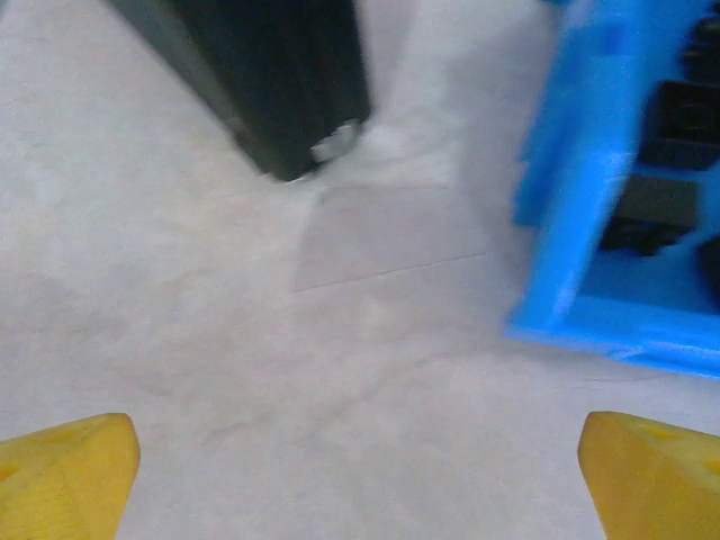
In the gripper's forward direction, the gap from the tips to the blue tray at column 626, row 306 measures 5.9 centimeters.
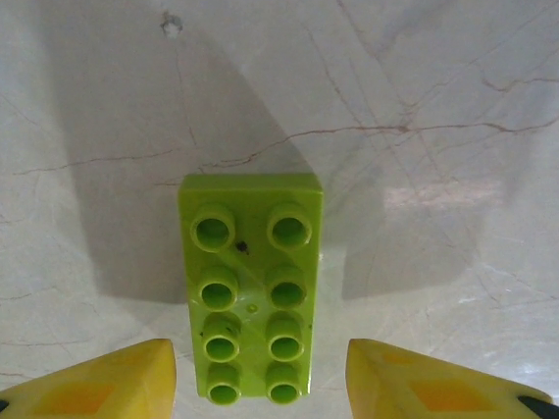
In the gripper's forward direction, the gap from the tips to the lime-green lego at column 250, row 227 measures 0.8 centimeters.
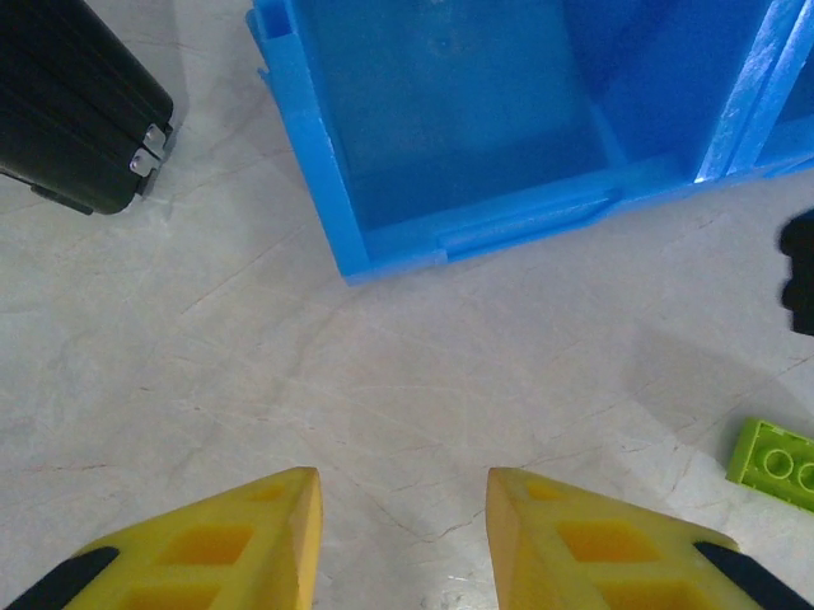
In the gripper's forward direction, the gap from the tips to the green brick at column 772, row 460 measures 10.5 centimeters.
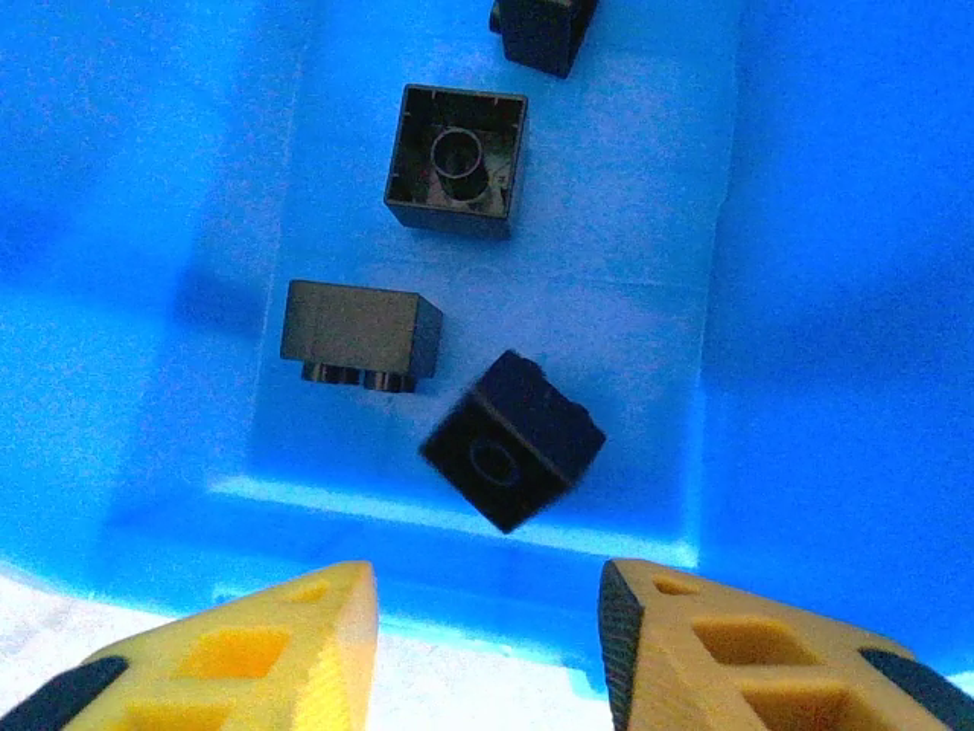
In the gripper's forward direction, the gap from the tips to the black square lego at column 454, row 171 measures 10.0 centimeters.
